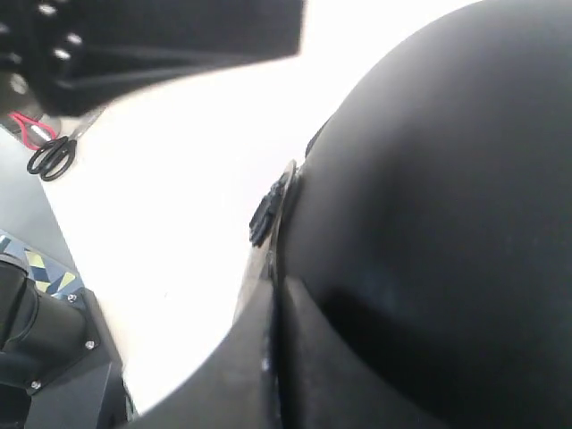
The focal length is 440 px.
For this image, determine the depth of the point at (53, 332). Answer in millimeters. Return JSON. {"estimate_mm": 371}
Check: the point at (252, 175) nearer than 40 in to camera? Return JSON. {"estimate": true}
